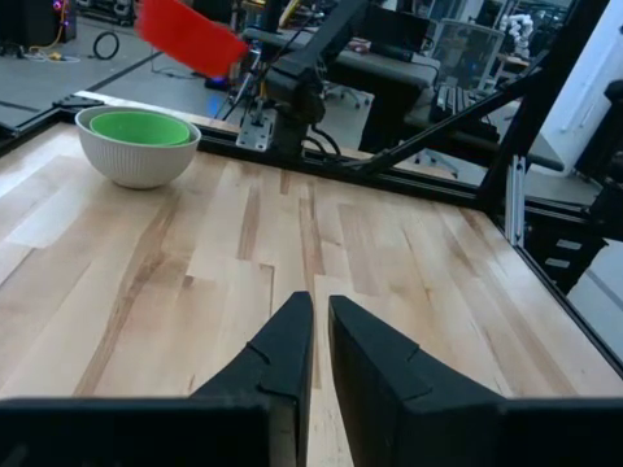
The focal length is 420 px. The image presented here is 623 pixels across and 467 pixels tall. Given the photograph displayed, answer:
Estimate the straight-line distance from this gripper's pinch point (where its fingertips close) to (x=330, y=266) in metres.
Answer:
0.375

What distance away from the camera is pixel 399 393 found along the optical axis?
2.40 inches

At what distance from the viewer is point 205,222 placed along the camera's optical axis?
0.496 m

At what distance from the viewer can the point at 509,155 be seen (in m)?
0.717

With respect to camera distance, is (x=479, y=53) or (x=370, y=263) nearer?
(x=370, y=263)

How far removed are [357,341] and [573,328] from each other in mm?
521

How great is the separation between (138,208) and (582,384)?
1.643ft

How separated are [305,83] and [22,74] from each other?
3.894 m

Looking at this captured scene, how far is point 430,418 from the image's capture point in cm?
5.2

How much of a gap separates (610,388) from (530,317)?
3.96 inches

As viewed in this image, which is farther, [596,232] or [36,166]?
[596,232]

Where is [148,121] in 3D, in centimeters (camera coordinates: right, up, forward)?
(-22.3, 15.3, 56.0)

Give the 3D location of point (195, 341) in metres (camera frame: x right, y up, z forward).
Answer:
(-0.095, -0.089, 0.338)

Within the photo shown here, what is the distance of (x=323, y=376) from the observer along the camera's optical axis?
34.2 cm

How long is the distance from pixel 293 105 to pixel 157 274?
0.372 m

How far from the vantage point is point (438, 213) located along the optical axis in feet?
2.286

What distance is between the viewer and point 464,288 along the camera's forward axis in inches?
20.33

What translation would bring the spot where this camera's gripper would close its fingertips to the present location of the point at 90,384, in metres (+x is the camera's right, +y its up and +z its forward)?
(-0.156, -0.085, 0.170)

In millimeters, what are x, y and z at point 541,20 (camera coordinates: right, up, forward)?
(1957, 1821, 3713)

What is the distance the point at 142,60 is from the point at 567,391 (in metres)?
5.022

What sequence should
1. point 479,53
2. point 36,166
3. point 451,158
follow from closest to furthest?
1. point 36,166
2. point 451,158
3. point 479,53

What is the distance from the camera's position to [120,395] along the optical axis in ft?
0.915

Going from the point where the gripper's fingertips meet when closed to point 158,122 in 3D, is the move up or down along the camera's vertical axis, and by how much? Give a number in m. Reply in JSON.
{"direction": "up", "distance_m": 0.172}

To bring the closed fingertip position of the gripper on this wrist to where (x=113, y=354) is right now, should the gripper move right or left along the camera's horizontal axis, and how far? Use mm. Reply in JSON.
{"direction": "left", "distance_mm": 152}

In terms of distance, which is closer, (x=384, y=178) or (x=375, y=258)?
(x=375, y=258)

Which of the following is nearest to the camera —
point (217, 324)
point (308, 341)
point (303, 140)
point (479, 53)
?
point (308, 341)

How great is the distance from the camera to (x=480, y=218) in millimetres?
720
